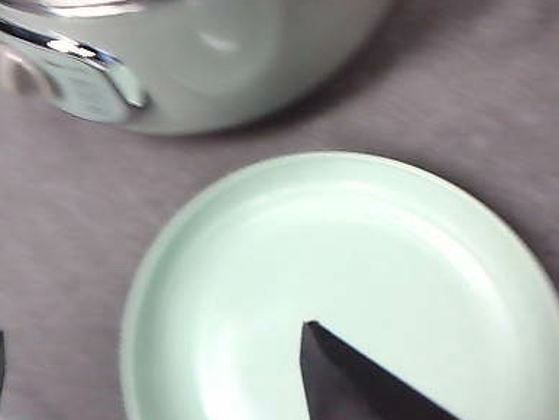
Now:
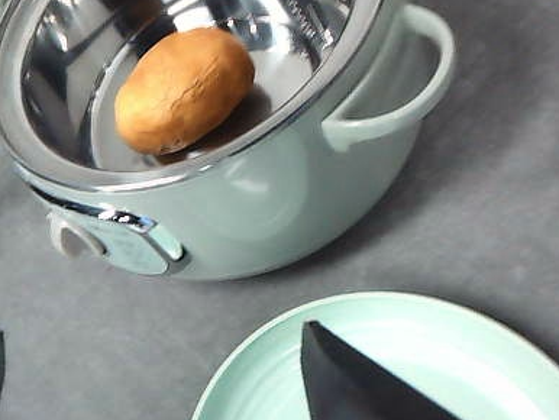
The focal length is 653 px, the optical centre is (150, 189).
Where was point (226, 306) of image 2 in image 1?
[180, 163]
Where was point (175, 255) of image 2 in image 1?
[135, 100]
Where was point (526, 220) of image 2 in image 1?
[491, 89]
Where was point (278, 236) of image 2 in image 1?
[245, 90]
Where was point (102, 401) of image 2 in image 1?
[46, 253]
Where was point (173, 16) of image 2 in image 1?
out of view
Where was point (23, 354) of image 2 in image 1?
out of view
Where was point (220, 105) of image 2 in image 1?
out of view
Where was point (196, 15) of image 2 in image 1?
out of view
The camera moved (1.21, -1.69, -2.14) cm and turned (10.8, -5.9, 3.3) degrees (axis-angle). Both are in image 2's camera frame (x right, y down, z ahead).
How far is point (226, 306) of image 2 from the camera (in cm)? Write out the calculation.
Match in image 1: (180, 163)
Lens distortion: small
With the camera's turn undone = (180, 163) rotated by (-10.8, 5.9, -3.3) degrees = (251, 284)
Disparity in x = 251 - 226 = 25 px
Pixels from centre = 251 - 150 = 101 px
Depth = (focal length * move right - pixels from centre * move ahead) / disparity = (653 * 1.21 - 101 * (-2.14)) / 25 = (790.13 - (-216.14)) / 25 = 1006.27 / 25 = 40.3 cm
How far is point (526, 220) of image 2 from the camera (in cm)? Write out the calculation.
Match in image 1: (491, 89)
Lens distortion: small
With the camera's turn undone = (491, 89) rotated by (-10.8, 5.9, -3.3) degrees = (573, 188)
Disparity in x = 573 - 526 = 47 px
Pixels from centre = 573 - 150 = 423 px
Depth = (focal length * move right - pixels from centre * move ahead) / disparity = (653 * 1.21 - 423 * (-2.14)) / 47 = (790.13 - (-905.22)) / 47 = 1695.35 / 47 = 36.1 cm
